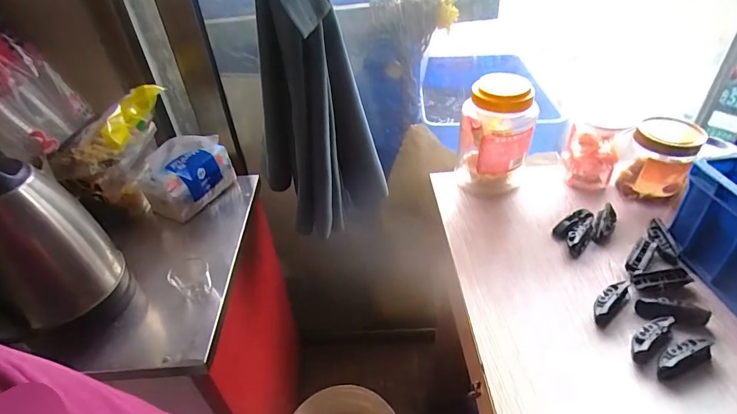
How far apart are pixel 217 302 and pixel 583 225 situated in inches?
21.20

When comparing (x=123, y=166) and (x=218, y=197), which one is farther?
(x=218, y=197)

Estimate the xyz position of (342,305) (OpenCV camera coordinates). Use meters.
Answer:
(-0.082, 0.313, 1.316)

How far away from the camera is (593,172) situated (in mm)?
645

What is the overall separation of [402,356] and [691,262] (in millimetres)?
869

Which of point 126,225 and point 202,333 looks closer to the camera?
point 202,333

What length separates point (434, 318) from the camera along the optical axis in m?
1.240

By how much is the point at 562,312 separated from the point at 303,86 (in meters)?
0.499

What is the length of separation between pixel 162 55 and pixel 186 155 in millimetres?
276

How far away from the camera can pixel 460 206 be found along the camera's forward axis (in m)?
0.648

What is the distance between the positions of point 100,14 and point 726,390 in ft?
3.285

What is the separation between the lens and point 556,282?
20.31 inches

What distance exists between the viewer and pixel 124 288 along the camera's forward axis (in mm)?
625

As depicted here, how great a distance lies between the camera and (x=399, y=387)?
116.3 centimetres

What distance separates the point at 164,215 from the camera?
0.786m

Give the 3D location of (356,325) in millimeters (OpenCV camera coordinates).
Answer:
(-39, 377, 1312)

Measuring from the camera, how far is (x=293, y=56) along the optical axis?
61.8 centimetres

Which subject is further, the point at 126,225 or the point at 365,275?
the point at 365,275

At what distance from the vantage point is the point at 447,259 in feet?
3.827

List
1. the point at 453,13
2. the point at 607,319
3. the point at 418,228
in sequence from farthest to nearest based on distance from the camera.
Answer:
the point at 418,228, the point at 453,13, the point at 607,319

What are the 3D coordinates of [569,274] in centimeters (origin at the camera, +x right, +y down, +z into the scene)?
(25.7, 8.7, 52.9)

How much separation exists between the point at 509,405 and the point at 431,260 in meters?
0.767

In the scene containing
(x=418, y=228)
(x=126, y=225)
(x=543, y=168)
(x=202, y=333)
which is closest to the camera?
(x=202, y=333)
